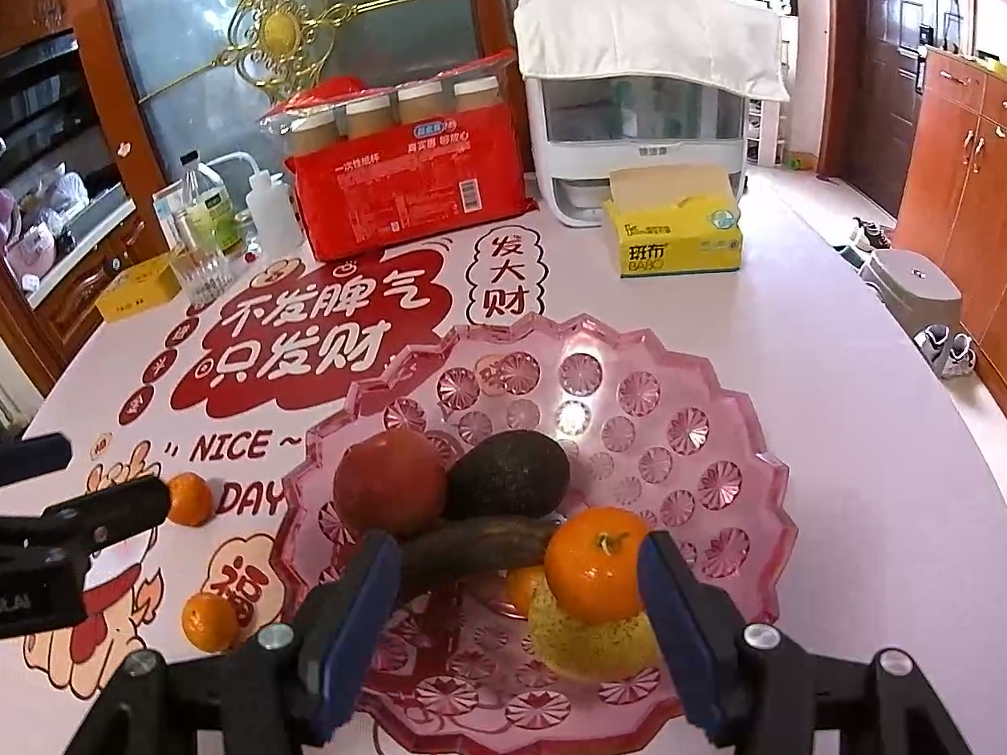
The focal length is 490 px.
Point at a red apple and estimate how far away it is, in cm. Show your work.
Pixel: (391, 481)
Opposite edges: (367, 438), (412, 534)
Apparent size = √((412 − 367)² + (534 − 438)²) = 106 px
Real size ≈ 5.6 cm
Distance = focal length × real size ÷ apparent size = 490 × 5.6 ÷ 106 = 25.9 cm
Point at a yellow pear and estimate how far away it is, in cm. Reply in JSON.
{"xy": [595, 645], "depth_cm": 17.7}
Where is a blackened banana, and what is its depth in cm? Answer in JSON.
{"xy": [484, 548], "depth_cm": 22.9}
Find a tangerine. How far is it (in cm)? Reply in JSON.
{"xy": [595, 561], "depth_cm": 16.3}
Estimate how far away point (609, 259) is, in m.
0.508
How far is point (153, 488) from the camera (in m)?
0.137
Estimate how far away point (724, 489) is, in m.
0.253
